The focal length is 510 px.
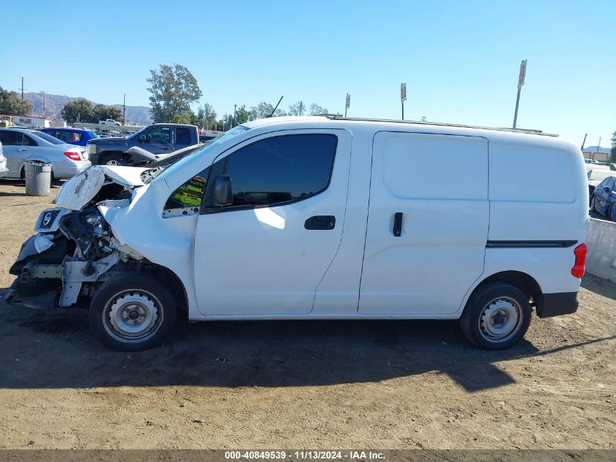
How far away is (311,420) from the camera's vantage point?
3.70 m

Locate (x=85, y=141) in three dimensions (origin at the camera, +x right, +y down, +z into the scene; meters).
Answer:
(-9.26, -3.70, 21.29)

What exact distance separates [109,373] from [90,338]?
0.75m

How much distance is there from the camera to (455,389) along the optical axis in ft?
14.2

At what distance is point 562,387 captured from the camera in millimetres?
4530

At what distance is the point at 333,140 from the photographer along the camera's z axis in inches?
180

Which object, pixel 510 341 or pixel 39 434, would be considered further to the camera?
pixel 510 341

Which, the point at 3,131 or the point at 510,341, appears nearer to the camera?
the point at 510,341

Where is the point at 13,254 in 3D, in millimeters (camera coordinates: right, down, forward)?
(-4259, 337, 7409)

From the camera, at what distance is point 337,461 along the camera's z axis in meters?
3.26

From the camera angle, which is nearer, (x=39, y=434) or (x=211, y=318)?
(x=39, y=434)

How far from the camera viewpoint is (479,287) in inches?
198

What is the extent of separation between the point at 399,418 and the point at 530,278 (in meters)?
2.19

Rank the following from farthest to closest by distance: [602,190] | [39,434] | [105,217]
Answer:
[602,190]
[105,217]
[39,434]

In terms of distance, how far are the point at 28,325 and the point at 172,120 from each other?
62403mm

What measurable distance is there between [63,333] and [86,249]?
0.92 meters

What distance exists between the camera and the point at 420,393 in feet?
13.8

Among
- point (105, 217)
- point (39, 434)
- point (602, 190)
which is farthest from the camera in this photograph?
point (602, 190)

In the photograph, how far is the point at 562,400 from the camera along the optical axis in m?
4.28

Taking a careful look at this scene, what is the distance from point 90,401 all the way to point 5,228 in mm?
6529

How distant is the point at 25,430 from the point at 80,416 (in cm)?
34

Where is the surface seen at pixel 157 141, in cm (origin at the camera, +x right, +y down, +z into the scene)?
(-475, -283, 1614)

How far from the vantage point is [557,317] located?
6.37m
